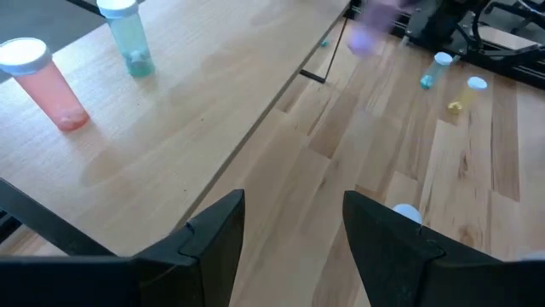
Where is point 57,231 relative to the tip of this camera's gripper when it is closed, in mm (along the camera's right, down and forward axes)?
(-117, 18, 25)

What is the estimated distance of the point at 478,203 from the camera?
0.380 m

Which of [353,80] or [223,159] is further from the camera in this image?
[353,80]

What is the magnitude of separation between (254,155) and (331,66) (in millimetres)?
249

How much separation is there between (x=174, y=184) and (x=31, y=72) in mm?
106

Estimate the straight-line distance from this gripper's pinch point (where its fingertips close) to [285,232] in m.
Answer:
0.232

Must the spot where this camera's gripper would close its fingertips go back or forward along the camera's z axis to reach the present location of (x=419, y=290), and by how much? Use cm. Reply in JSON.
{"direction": "back", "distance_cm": 4.8}

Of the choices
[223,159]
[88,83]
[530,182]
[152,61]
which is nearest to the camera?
[223,159]

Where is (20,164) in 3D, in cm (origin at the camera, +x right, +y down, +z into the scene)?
(-17.4, 0.6, 18.8)

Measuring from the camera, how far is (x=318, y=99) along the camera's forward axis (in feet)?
1.514

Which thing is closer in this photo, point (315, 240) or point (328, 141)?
point (315, 240)

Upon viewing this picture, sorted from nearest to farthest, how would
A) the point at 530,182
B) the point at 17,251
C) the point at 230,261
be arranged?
the point at 230,261 < the point at 17,251 < the point at 530,182

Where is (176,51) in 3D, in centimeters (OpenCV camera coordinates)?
(-9.5, -10.1, 26.7)

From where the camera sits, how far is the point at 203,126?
220mm

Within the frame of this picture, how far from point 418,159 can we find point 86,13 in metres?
2.376

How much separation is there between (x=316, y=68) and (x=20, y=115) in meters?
0.421

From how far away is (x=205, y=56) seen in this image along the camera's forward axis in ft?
0.877

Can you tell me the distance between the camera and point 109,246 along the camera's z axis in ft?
0.542

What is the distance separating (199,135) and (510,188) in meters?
0.449

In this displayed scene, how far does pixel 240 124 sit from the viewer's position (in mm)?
225

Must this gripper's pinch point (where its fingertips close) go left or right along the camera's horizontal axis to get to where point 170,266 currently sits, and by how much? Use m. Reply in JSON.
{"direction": "left", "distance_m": 0.027}

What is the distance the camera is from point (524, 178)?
41.2 centimetres

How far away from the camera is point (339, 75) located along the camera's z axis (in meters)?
0.501

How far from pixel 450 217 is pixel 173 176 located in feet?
1.163

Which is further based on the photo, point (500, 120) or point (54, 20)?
point (54, 20)

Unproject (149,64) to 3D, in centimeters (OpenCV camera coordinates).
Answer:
(-11.1, -8.1, 24.4)

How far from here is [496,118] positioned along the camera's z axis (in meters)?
0.481
